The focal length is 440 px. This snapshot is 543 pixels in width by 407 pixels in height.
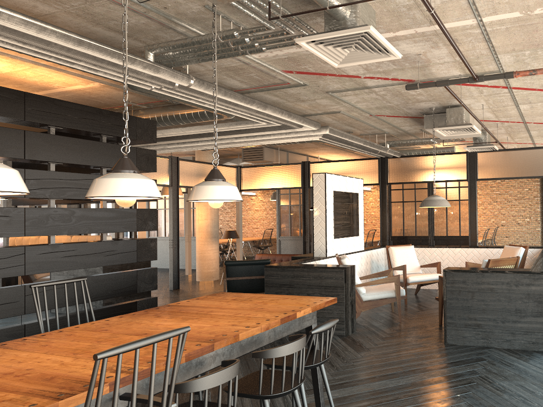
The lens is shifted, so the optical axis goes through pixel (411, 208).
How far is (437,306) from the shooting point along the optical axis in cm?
690

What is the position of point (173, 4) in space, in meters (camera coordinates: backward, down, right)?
(-3.41, -1.57, -1.84)

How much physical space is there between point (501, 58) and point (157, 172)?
7.33 m

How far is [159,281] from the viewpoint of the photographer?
10.3 metres

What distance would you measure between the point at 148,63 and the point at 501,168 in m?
6.55

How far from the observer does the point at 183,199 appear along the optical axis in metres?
12.9

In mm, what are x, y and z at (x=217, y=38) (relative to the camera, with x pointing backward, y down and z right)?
(-3536, -1360, -1562)

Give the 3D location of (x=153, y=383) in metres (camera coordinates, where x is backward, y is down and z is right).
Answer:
(-1.54, 0.62, -0.90)

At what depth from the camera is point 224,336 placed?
241 centimetres

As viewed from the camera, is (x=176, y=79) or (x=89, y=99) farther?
(x=89, y=99)

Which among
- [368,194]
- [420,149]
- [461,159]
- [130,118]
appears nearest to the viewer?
[130,118]

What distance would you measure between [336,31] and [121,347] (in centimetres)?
248

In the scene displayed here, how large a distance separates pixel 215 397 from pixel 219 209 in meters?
14.9

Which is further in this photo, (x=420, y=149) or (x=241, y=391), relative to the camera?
(x=420, y=149)

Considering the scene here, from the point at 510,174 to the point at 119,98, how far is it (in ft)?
21.8

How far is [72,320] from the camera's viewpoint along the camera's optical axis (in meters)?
4.79

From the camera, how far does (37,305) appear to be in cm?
288

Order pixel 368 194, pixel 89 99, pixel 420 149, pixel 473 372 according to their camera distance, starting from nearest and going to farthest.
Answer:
pixel 473 372, pixel 89 99, pixel 420 149, pixel 368 194

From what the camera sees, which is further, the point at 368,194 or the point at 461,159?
the point at 368,194

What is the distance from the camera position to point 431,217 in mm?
10409

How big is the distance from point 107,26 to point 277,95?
7.76 feet

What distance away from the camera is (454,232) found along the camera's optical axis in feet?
33.6

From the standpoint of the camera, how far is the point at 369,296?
5.90 metres
